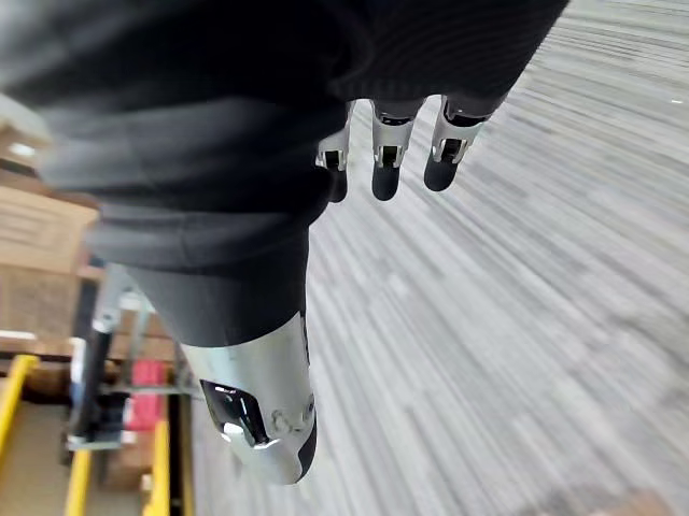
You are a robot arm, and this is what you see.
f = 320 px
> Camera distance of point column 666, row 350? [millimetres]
~482 mm.
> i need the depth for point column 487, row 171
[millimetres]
~784 mm.
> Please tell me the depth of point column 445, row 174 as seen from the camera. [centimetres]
~16.2 cm.
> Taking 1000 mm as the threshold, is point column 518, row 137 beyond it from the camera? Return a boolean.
False
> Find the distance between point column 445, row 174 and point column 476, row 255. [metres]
~0.670 m.
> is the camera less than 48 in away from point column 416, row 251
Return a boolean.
True
